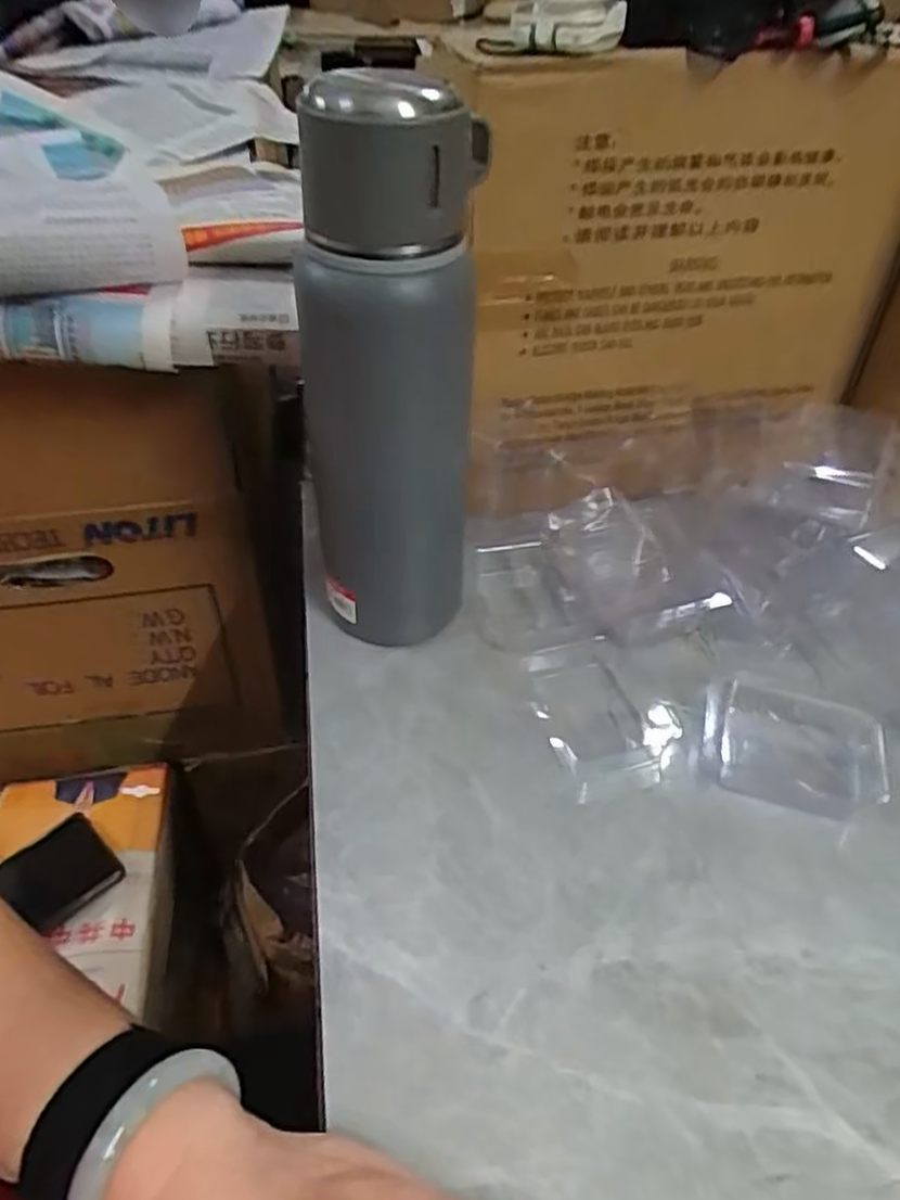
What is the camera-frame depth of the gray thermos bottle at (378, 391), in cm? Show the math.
Edge pixels: (392, 70), (382, 646)
Real size across the line of sight ≈ 28.9 cm
Size in the image = sqrt((392 - 382)^2 + (646 - 70)^2) = 576 px
Focal length ≈ 770 px
Distance = focal length * real size / size in the image = 770 * 28.9 / 576 = 38.6 cm
